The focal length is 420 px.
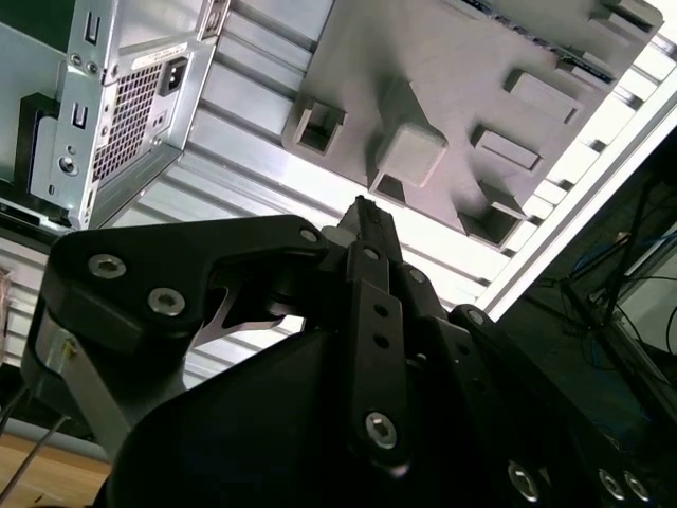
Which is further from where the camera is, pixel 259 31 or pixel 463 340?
pixel 259 31

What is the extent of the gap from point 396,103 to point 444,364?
9.19 inches

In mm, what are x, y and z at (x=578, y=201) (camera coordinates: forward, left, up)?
(375, -217, 45)

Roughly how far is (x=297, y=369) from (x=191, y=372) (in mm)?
481

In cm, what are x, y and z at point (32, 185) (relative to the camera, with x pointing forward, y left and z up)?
(20.1, 14.8, 3.2)

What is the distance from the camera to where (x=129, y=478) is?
0.05m

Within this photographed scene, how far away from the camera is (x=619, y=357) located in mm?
1000

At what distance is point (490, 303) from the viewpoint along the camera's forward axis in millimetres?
439

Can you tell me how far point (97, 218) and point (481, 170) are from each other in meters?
0.29

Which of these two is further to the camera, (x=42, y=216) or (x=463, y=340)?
(x=42, y=216)

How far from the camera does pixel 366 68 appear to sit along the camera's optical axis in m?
0.32

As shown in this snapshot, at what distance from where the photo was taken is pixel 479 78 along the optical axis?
0.32 metres

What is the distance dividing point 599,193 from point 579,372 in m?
1.52

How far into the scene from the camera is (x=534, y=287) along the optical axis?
1343mm

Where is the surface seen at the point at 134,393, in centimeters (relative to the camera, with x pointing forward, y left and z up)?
(6.9, 3.4, -2.4)

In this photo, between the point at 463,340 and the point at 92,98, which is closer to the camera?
the point at 463,340

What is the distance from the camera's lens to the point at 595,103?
0.32 metres

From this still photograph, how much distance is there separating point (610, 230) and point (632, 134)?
1.13 meters

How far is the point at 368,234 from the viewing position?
136 millimetres

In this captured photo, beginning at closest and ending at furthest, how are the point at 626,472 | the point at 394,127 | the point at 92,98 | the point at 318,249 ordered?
the point at 626,472 < the point at 318,249 < the point at 92,98 < the point at 394,127

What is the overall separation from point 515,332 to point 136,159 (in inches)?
58.17

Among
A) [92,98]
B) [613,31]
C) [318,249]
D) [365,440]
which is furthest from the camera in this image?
[613,31]

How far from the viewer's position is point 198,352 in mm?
493
